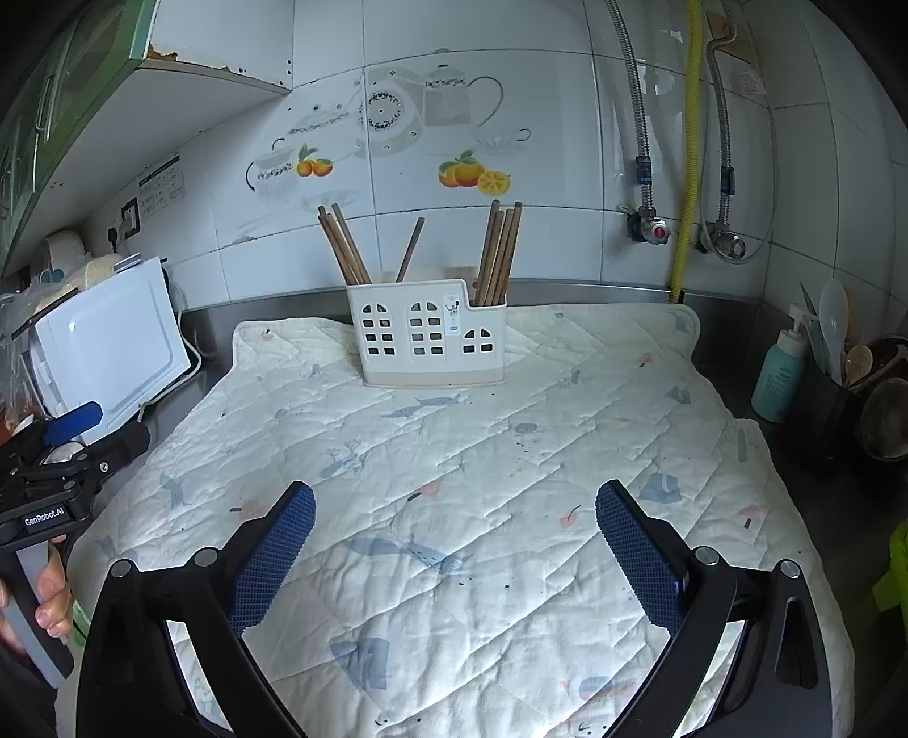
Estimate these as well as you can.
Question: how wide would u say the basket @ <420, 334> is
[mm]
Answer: 186

